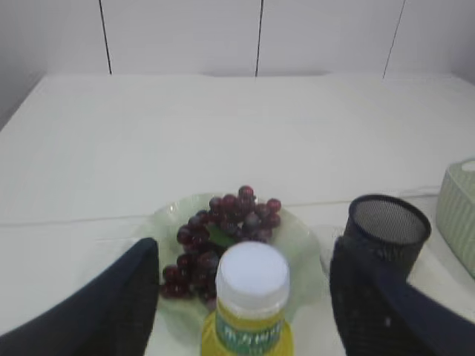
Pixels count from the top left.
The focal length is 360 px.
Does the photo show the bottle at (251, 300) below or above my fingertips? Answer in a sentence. The bottle at (251, 300) appears below the fingertips in the photo.
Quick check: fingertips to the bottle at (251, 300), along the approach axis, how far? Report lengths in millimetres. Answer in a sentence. The forward offset of the bottle at (251, 300) from the gripper's fingertips along the approach axis is 49 mm.
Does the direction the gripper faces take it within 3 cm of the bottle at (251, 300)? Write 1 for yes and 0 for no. 0
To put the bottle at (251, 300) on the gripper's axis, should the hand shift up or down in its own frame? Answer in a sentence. For pointing at the bottle at (251, 300), the required vertical shift in the gripper's frame is down.
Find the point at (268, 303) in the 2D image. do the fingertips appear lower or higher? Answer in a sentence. The fingertips are higher in the 2D image.
